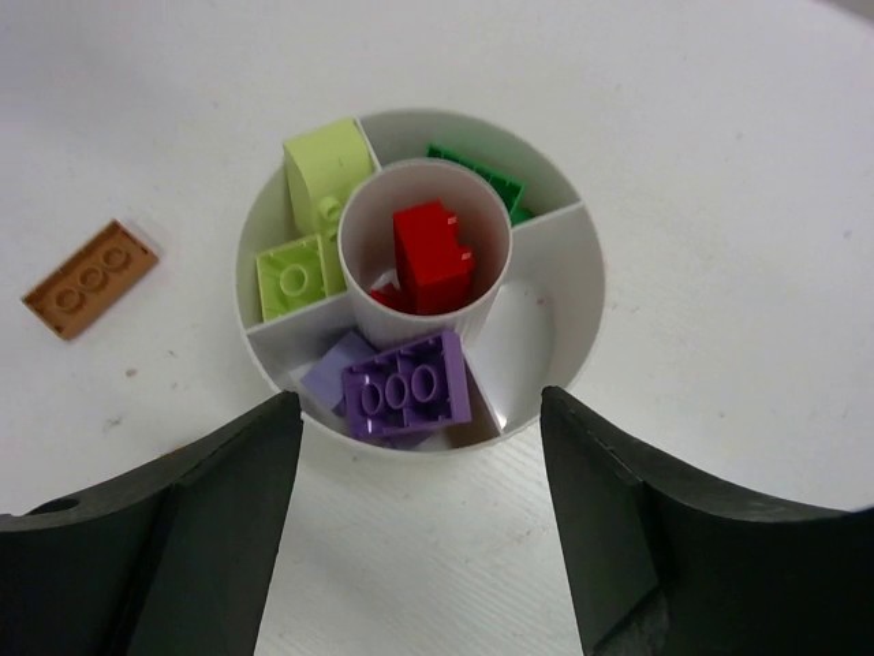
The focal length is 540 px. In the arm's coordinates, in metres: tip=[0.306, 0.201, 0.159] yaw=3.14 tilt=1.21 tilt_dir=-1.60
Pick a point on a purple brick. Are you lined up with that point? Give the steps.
Purple brick: at (407, 387)
Going straight down, the gripper lands at: (416, 428)
Error right in the picture ≈ -0.004 m
Error up in the picture ≈ 0.015 m
Picture right, in the arm's axes = (cos(yaw), sin(yaw)) = (cos(3.14), sin(3.14)) = (-1.000, 0.002)
Picture up, in the arm's axes = (-sin(yaw), cos(yaw)) = (-0.002, -1.000)
Move = error right × picture right + error up × picture up = -0.004 × (-1.000, 0.002) + 0.015 × (-0.002, -1.000) = (0.004, -0.015) m
New position = tip + move = (0.306, 0.201) + (0.004, -0.015) = (0.310, 0.186) m
Distance to move = √(0.004² + (-0.015)²) = 0.016 m
Lined up (within 0.02 m)? 0.016 < 0.02, so yes
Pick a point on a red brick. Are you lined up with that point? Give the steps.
Red brick: at (434, 256)
Going straight down, the gripper lands at: (416, 428)
Error right in the picture ≈ 0.006 m
Error up in the picture ≈ 0.061 m
Picture right, in the arm's axes = (cos(yaw), sin(yaw)) = (cos(3.14), sin(3.14)) = (-1.000, 0.002)
Picture up, in the arm's axes = (-sin(yaw), cos(yaw)) = (-0.002, -1.000)
Move = error right × picture right + error up × picture up = 0.006 × (-1.000, 0.002) + 0.061 × (-0.002, -1.000) = (-0.006, -0.061) m
New position = tip + move = (0.306, 0.201) + (-0.006, -0.061) = (0.300, 0.140) m
Distance to move = √((-0.006)² + (-0.061)²) = 0.061 m
Lined up (within 0.02 m)? 0.061 ≥ 0.02, so no
